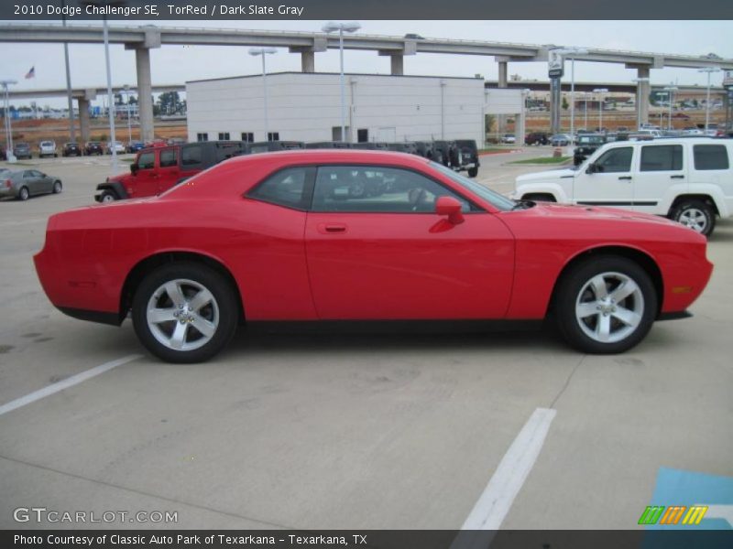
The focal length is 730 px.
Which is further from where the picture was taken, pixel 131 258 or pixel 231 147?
pixel 231 147

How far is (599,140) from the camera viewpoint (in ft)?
155

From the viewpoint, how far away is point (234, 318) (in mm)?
5719

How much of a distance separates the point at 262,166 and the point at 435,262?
1.60m

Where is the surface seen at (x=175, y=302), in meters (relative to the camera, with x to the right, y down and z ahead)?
(-1.50, 0.22, 5.73)

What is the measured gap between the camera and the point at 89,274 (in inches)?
228

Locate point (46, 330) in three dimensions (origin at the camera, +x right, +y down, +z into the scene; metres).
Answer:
(-3.10, 0.55, 7.06)

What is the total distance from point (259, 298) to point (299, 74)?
52.9 meters

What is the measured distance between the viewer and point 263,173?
5.85m

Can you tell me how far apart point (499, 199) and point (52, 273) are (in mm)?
3710

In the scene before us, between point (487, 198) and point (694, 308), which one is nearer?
point (487, 198)

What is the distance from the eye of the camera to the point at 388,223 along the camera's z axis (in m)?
5.61

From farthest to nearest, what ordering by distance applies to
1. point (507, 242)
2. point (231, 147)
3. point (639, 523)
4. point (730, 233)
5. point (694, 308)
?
point (231, 147) → point (730, 233) → point (694, 308) → point (507, 242) → point (639, 523)

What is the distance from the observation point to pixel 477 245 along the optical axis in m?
5.55

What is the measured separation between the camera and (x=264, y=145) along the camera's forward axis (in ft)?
82.5

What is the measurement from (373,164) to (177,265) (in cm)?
174

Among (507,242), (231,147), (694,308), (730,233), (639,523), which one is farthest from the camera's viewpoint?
(231,147)

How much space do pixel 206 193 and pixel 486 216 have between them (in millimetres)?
2239

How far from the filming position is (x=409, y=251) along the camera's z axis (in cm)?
554

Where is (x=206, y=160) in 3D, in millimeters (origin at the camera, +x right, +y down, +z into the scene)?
(-4522, -3226, 20625)

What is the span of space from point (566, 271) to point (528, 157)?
53664mm

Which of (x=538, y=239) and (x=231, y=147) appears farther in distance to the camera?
(x=231, y=147)

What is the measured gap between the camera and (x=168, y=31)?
7481 cm
